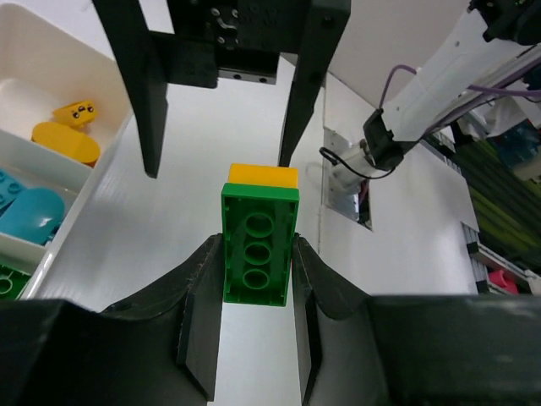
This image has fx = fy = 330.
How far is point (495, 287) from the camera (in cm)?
82.9
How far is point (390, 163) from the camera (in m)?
0.563
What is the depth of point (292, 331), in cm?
44.9
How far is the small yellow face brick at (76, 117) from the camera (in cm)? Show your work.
Real size ≈ 2.4 cm
Edge pixels: (72, 104), (79, 126)
Size in pixels = √((79 - 72)² + (126 - 104)²) = 23 px
Distance = focal length × real size / size in pixels = 330 × 2.4 / 23 = 34.4 cm
